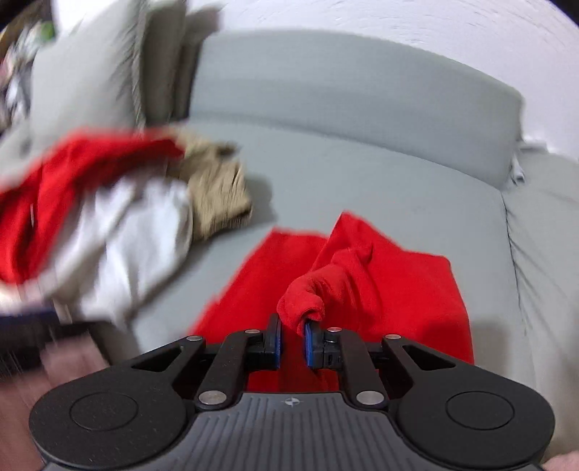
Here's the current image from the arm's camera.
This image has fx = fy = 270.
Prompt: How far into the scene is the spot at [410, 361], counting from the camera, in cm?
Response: Around 7.0 centimetres

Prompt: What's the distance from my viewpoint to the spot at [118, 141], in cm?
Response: Around 25.1 centimetres

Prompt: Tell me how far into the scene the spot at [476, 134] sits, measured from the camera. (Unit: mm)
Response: Around 457 millimetres

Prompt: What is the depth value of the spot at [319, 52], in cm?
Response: Around 49.3 centimetres

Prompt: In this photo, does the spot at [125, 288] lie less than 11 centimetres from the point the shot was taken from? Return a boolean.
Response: False

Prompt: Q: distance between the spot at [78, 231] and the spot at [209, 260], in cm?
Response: Around 15.7 centimetres

